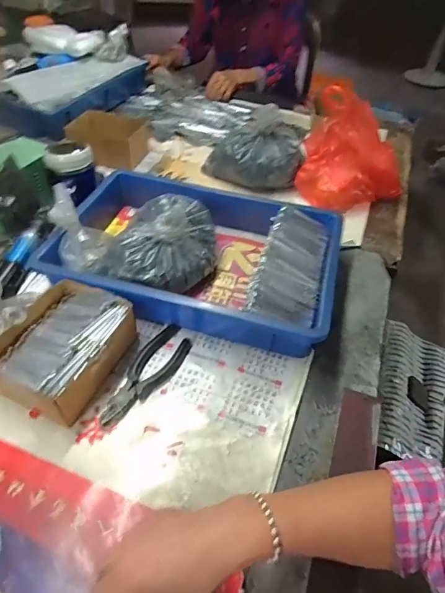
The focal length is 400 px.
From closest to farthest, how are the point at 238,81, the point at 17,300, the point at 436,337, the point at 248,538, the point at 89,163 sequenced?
the point at 248,538 < the point at 17,300 < the point at 89,163 < the point at 238,81 < the point at 436,337

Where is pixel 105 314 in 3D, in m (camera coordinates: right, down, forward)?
(-0.153, 0.024, 0.519)

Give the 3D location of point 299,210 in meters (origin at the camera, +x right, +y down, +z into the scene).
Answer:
(0.130, -0.145, 0.665)

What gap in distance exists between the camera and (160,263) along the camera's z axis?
58.7cm

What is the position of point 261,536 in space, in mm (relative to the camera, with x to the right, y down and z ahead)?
(32, 194, 318)

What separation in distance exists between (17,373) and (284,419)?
1.067 ft

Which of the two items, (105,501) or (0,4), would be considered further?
(0,4)

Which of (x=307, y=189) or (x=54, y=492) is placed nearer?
(x=54, y=492)

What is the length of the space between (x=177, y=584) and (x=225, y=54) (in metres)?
1.38

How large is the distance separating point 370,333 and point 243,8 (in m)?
1.07

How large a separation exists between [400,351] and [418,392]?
13.2 cm

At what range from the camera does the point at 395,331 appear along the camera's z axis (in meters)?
1.25

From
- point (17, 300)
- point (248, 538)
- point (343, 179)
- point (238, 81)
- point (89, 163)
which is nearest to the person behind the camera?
point (248, 538)

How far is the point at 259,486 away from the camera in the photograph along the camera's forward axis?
444 millimetres

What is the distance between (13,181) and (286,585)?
2.248ft

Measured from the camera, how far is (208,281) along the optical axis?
25.82 inches

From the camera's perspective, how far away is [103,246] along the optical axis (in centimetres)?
65.2

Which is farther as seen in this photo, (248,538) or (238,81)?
(238,81)

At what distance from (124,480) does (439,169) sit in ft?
7.91

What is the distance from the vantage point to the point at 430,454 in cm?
103.5

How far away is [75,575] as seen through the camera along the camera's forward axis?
0.38m

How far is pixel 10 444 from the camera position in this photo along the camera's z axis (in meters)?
0.47

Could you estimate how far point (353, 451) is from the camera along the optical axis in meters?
0.47
